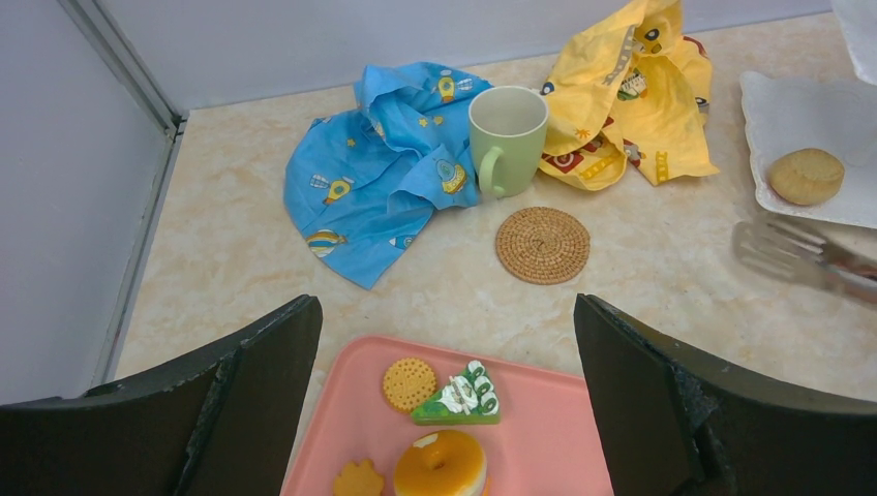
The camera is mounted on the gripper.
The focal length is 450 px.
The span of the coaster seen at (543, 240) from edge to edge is 9.5 cm.
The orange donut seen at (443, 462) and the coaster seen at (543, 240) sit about 24.7 cm from each other.
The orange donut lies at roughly 32.3 cm from the camera.
